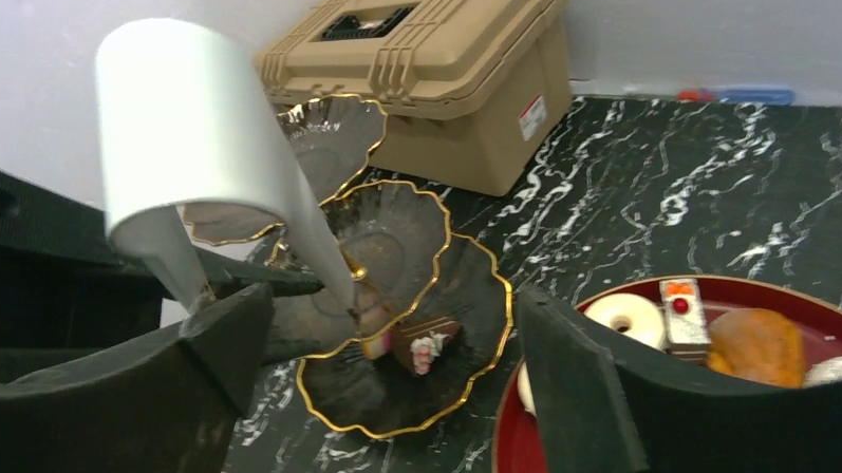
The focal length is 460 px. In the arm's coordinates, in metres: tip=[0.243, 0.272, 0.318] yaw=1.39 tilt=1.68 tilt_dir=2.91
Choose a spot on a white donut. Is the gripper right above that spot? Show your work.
White donut: at (621, 310)
Where the gripper would land: below the picture
Offset right in the picture ≈ 0.087 m
Offset up in the picture ≈ 0.149 m
Picture right, in the arm's axes = (cos(yaw), sin(yaw)) = (cos(1.39), sin(1.39)) = (0.180, 0.984)
Picture up, in the arm's axes = (-sin(yaw), cos(yaw)) = (-0.984, 0.180)
Move = offset right · picture right + offset up · picture up = 0.087 · (0.180, 0.984) + 0.149 · (-0.984, 0.180) = (-0.131, 0.112) m
New position = tip + move = (0.243, 0.272) + (-0.131, 0.112) = (0.112, 0.384) m
Distance to move = √((-0.131)² + 0.112²) = 0.172 m
Lined up (within 0.02 m)? 0.172 ≥ 0.02, so no
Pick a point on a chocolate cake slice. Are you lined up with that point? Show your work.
Chocolate cake slice: at (419, 339)
Where the gripper would land: below the picture
Offset right in the picture ≈ -0.102 m
Offset up in the picture ≈ 0.169 m
Picture right, in the arm's axes = (cos(yaw), sin(yaw)) = (cos(1.39), sin(1.39)) = (0.180, 0.984)
Picture up, in the arm's axes = (-sin(yaw), cos(yaw)) = (-0.984, 0.180)
Move = offset right · picture right + offset up · picture up = -0.102 · (0.180, 0.984) + 0.169 · (-0.984, 0.180) = (-0.185, -0.070) m
New position = tip + move = (0.243, 0.272) + (-0.185, -0.070) = (0.058, 0.202) m
Distance to move = √((-0.185)² + (-0.070)²) = 0.198 m
Lined up (within 0.02 m)? 0.198 ≥ 0.02, so no
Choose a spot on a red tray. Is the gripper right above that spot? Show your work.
Red tray: at (830, 326)
Where the gripper would land: below the picture
Offset right in the picture ≈ 0.220 m
Offset up in the picture ≈ 0.101 m
Picture right, in the arm's axes = (cos(yaw), sin(yaw)) = (cos(1.39), sin(1.39)) = (0.180, 0.984)
Picture up, in the arm's axes = (-sin(yaw), cos(yaw)) = (-0.984, 0.180)
Move = offset right · picture right + offset up · picture up = 0.220 · (0.180, 0.984) + 0.101 · (-0.984, 0.180) = (-0.060, 0.235) m
New position = tip + move = (0.243, 0.272) + (-0.060, 0.235) = (0.183, 0.507) m
Distance to move = √((-0.060)² + 0.235²) = 0.243 m
Lined up (within 0.02 m)? 0.243 ≥ 0.02, so no
